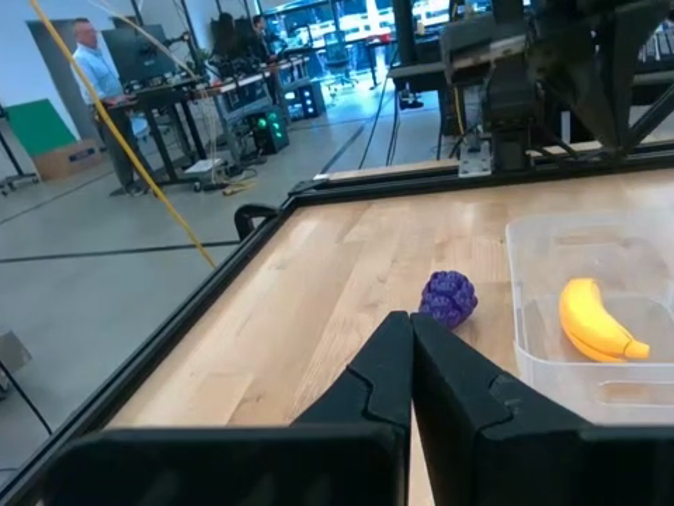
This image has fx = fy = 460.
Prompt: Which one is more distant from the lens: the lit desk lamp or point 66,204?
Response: No lit desk lamp visible.

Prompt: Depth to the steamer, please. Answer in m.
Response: No steamer in this image.

